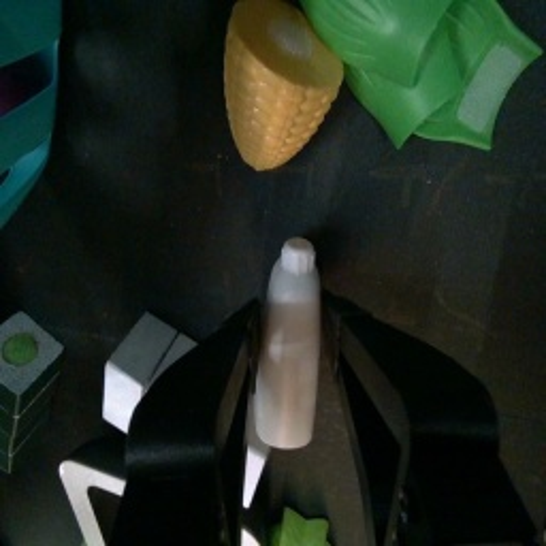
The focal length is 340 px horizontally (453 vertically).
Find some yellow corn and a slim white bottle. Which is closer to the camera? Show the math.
Yellow corn: pixel (280, 86), depth ≈ 9.9 cm
Slim white bottle: pixel (284, 352), depth ≈ 13.2 cm
Comparison: 9.9 < 13.2
Closer: yellow corn
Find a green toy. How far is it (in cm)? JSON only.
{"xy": [427, 65], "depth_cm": 10.5}
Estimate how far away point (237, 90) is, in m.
0.109
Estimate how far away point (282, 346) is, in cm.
13.2
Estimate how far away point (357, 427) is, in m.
0.114
